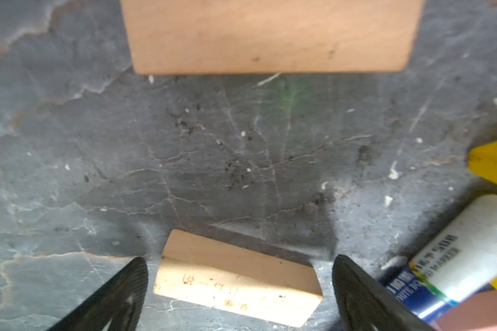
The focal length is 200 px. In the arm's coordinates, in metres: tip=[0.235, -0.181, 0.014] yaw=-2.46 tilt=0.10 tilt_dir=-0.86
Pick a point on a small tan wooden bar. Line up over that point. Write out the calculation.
Small tan wooden bar: pixel (238, 284)
Spot straight below the gripper: (238, 271)
Offset right in the picture ≈ -0.001 m
Offset up in the picture ≈ -0.001 m
Picture right, in the arm's axes = (cos(yaw), sin(yaw)) = (cos(-2.46), sin(-2.46)) = (-0.777, -0.630)
Picture up, in the arm's axes = (-sin(yaw), cos(yaw)) = (0.630, -0.777)
Move = offset right * picture right + offset up * picture up = -0.001 * (-0.777, -0.630) + (-0.001) * (0.630, -0.777) = (0.000, 0.001) m
New position = tip + move = (0.235, -0.181) + (0.000, 0.001) = (0.235, -0.180) m
Length of the move = sqrt(0.000^2 + 0.001^2) = 0.001 m
Already lined up (within 0.02 m)? 0.001 < 0.02, so yes
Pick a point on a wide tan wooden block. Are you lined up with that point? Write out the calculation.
Wide tan wooden block: pixel (270, 31)
Spot straight below the gripper: (238, 271)
Offset right in the picture ≈ 0.008 m
Offset up in the picture ≈ 0.092 m
Picture right, in the arm's axes = (cos(yaw), sin(yaw)) = (cos(-2.46), sin(-2.46)) = (-0.777, -0.630)
Picture up, in the arm's axes = (-sin(yaw), cos(yaw)) = (0.630, -0.777)
Move = offset right * picture right + offset up * picture up = 0.008 * (-0.777, -0.630) + 0.092 * (0.630, -0.777) = (0.052, -0.077) m
New position = tip + move = (0.235, -0.181) + (0.052, -0.077) = (0.287, -0.258) m
Length of the move = sqrt(0.052^2 + (-0.077)^2) = 0.093 m
Lined up (within 0.02 m)? 0.093 >= 0.02, so no
